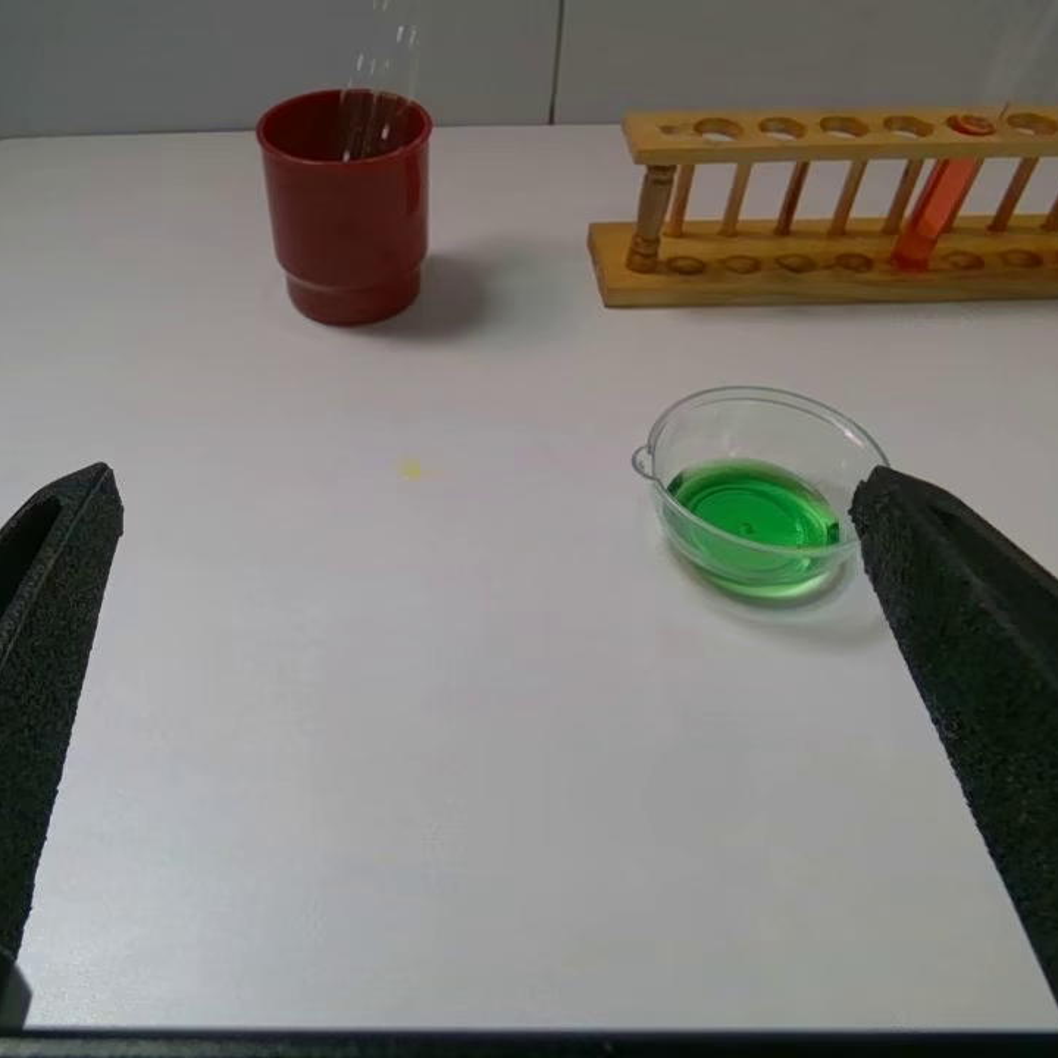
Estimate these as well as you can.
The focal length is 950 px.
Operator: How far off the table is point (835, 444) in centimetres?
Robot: 2.9
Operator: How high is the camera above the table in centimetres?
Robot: 28.7
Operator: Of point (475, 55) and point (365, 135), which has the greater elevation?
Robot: point (365, 135)
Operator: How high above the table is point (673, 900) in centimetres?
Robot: 0.0
